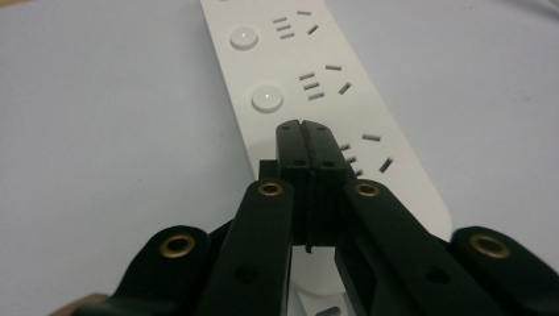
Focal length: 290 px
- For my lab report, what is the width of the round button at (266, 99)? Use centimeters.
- 1.4 cm
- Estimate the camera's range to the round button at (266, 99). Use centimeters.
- 13.1 cm
